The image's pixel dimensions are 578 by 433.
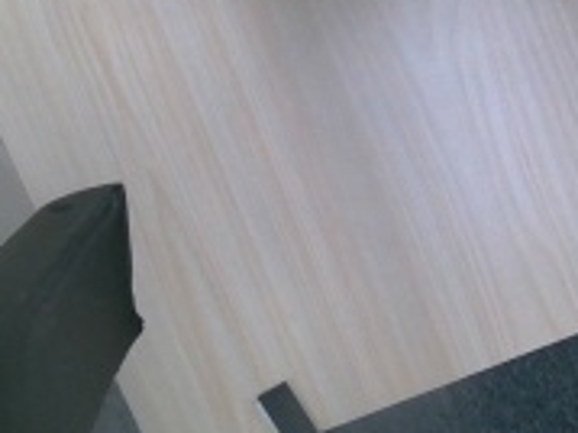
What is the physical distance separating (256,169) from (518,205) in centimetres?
15.3

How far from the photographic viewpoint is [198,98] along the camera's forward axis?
39.1 centimetres

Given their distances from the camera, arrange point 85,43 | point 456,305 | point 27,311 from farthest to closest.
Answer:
point 456,305 > point 85,43 > point 27,311

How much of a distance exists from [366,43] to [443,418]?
88.1 centimetres

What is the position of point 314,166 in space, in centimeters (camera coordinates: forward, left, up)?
(39.9, -1.5, 2.9)

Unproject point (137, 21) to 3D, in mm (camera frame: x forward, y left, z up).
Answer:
(382, 83, 107)

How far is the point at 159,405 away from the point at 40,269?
0.376 metres

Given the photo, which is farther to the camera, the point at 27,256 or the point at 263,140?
the point at 263,140

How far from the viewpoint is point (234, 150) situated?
39.8cm

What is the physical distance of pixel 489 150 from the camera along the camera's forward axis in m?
0.397

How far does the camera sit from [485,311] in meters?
0.419

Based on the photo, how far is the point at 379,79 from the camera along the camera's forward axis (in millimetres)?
388

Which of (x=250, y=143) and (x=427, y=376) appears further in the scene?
(x=427, y=376)

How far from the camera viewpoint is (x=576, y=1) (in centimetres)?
37.7

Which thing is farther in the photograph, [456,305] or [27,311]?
[456,305]

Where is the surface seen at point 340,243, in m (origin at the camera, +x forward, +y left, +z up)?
(0.410, -0.030, -0.016)

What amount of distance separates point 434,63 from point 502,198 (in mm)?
88

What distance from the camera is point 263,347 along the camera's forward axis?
425 millimetres

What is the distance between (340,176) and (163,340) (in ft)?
0.475

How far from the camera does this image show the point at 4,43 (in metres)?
0.384

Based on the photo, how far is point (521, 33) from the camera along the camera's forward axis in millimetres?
381

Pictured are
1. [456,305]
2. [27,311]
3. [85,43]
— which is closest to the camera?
[27,311]

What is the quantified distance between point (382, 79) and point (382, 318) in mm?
141
